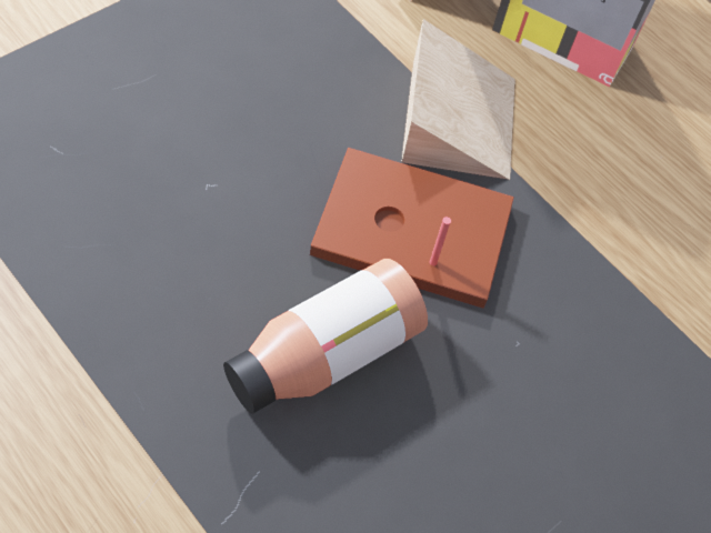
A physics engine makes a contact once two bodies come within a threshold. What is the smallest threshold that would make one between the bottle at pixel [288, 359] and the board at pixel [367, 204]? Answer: Approximately 0.3 inches.
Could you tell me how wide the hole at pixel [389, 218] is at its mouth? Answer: Approximately 0.7 inches.
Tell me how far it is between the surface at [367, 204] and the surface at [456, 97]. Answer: Approximately 3.7 inches.
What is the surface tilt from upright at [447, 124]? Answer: Approximately 59°.
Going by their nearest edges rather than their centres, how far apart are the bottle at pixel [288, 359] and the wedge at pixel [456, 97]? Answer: Approximately 3.6 inches.
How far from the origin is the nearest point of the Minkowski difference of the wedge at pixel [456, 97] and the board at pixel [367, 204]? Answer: Approximately 0.3 inches.
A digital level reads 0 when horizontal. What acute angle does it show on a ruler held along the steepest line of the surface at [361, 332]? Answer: Approximately 37°.
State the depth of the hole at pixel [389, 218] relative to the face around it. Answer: Approximately 0.2 inches.
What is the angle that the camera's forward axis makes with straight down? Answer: Approximately 31°.
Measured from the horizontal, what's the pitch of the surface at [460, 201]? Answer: Approximately 0°.
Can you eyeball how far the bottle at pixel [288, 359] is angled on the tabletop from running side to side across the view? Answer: Approximately 35°.
